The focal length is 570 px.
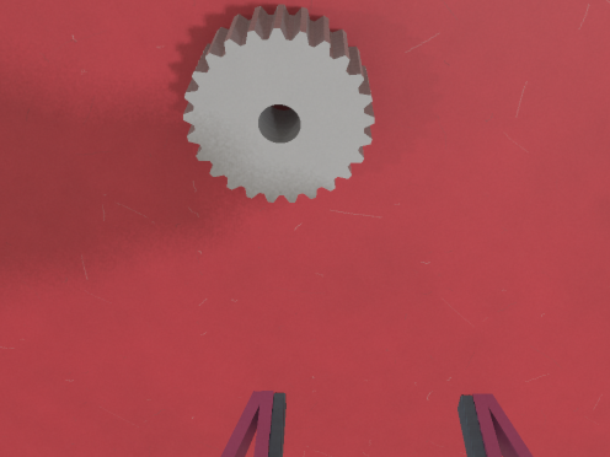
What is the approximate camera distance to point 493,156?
190mm

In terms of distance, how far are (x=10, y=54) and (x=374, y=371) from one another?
189mm

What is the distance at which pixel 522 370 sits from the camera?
25.6cm

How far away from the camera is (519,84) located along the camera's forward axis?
0.17m

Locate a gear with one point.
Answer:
[287,79]

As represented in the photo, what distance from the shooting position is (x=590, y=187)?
0.20m

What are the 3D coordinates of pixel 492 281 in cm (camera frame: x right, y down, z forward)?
(7.5, 2.1, 22.4)

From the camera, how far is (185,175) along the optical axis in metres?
0.20

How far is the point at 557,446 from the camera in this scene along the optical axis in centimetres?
29.2

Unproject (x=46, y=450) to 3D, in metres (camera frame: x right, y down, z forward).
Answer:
(-0.133, 0.114, 0.298)

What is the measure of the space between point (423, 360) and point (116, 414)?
0.15 metres

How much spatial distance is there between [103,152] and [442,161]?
11.5 centimetres

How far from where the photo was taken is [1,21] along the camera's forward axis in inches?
6.58

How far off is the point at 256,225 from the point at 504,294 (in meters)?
0.10

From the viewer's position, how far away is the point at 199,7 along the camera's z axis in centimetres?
16.3
